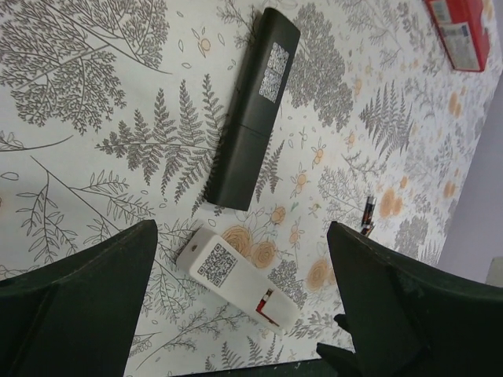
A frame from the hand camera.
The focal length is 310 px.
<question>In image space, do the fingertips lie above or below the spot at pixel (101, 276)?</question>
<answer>Above.</answer>
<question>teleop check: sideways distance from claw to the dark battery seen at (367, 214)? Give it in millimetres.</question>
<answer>Right: 162 mm.</answer>
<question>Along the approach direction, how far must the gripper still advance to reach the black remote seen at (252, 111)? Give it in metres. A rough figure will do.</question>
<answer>0.11 m.</answer>
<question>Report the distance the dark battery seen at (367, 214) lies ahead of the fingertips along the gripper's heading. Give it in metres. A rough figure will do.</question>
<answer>0.16 m.</answer>
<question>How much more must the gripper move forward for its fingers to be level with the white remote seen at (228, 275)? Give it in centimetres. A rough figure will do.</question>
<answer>2 cm.</answer>
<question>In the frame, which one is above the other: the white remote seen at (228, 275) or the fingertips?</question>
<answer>The fingertips.</answer>
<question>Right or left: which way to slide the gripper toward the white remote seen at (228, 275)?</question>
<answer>Left.</answer>
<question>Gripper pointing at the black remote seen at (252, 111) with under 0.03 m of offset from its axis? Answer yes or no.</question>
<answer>Yes.</answer>
